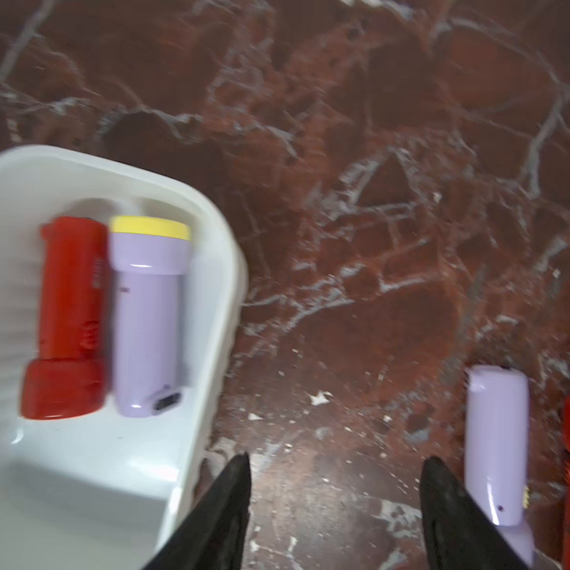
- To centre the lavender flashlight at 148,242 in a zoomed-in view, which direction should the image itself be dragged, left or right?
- Right.
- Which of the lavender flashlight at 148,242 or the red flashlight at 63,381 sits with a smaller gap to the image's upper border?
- The lavender flashlight.
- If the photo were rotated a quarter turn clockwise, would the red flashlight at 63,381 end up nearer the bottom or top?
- Top.
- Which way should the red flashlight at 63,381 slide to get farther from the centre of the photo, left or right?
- Left.
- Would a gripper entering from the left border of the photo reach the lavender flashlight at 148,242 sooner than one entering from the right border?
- Yes.
